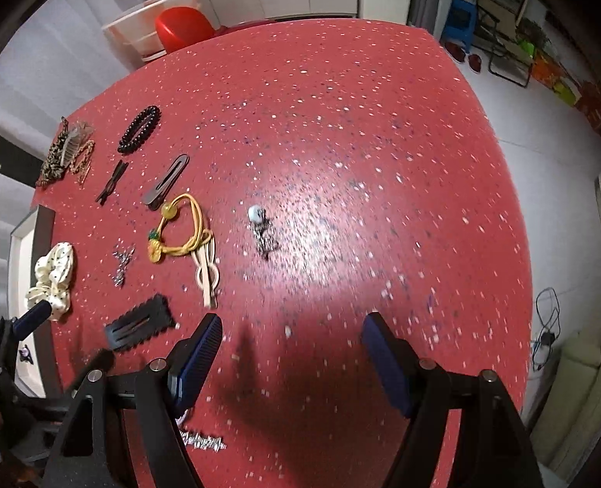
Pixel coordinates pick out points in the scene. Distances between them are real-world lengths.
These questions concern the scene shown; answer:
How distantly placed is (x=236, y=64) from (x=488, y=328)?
1.199ft

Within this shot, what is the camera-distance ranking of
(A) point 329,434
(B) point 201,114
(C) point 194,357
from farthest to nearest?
1. (B) point 201,114
2. (A) point 329,434
3. (C) point 194,357

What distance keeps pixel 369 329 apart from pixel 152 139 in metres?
0.27

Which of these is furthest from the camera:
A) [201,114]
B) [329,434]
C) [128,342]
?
[201,114]

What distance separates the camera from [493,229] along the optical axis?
14.9cm

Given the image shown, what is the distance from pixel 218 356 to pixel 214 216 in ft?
0.34

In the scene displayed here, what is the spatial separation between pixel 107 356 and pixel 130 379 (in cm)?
9.4

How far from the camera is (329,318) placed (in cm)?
14.9

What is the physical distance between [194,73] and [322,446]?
41.1 cm

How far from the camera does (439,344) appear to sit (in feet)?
0.45

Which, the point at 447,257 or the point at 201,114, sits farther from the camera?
the point at 201,114

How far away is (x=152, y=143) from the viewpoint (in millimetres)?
201

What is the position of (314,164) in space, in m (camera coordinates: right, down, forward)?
(0.011, -0.060, 0.174)

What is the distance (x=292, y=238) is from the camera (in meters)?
0.16

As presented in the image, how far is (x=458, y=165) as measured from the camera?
163 millimetres

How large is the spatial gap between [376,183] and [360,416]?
16.9 centimetres

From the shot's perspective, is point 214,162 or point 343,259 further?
point 214,162

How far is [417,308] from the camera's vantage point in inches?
5.68

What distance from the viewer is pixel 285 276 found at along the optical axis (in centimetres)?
15.8

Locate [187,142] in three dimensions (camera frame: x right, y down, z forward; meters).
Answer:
(-0.106, -0.098, 0.193)

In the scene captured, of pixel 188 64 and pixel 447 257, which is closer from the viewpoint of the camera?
pixel 447 257

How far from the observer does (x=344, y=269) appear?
0.509 feet

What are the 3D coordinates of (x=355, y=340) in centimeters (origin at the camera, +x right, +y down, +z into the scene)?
(3.7, 6.3, 14.4)
